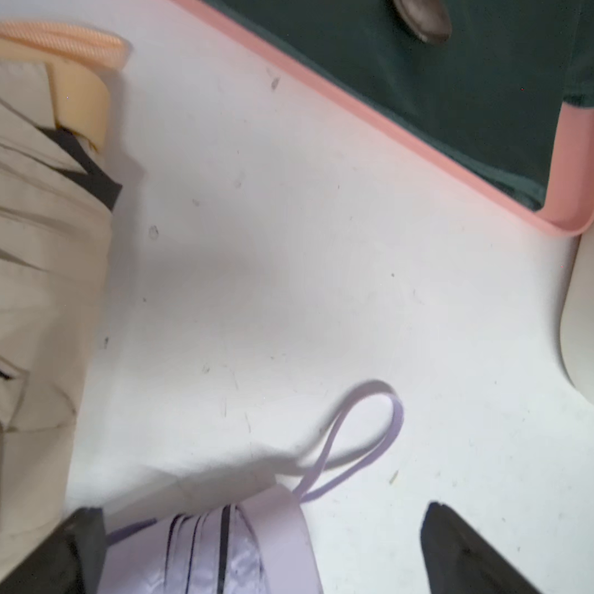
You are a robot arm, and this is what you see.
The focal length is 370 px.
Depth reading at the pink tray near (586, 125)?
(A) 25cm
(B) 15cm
A
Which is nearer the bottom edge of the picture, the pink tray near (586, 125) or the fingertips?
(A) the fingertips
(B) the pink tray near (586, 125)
A
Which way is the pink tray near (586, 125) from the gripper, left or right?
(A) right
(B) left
A
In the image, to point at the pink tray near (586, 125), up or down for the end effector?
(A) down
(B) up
B
